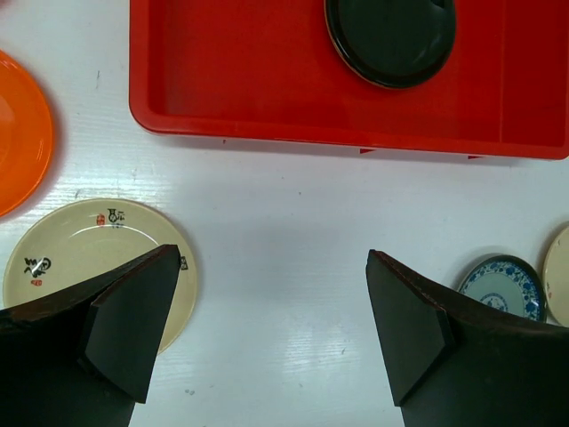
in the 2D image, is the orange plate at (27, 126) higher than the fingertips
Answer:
yes
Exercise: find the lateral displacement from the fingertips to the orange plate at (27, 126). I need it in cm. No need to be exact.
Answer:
20cm to the left
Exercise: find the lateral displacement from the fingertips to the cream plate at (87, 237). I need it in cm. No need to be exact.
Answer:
17cm to the left
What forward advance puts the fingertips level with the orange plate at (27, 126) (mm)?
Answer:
roughly 151mm
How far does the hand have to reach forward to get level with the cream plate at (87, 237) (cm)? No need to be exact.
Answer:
roughly 9cm
